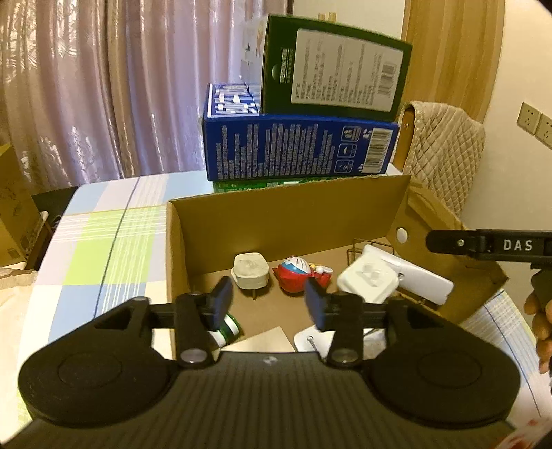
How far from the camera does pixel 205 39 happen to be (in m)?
0.96

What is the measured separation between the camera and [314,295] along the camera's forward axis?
115mm

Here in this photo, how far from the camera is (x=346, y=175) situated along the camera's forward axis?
0.38 meters

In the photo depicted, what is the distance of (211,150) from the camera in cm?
30.7

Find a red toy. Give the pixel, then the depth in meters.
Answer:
[298,274], 0.303 meters

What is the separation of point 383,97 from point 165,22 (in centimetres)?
111.9

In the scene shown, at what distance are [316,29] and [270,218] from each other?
232 millimetres

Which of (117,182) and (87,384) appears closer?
(87,384)

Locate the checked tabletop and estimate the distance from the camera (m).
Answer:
[103,241], 0.364 m

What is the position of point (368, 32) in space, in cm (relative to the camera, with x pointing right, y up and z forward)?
(12.1, 22.8, 23.6)

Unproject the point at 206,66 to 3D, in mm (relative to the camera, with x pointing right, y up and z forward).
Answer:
(-301, 728, 1051)

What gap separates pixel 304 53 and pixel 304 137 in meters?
0.11

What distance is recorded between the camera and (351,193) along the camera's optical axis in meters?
0.32

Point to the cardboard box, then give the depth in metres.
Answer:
[293,214], 0.314 metres

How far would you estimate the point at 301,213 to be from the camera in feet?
1.04

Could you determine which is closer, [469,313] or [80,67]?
[469,313]

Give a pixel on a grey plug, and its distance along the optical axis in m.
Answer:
(248,272), 0.299 m

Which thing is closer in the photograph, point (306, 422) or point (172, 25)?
point (306, 422)

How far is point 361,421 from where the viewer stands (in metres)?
0.04

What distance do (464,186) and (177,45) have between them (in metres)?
1.33

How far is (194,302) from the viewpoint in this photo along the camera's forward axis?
95 mm
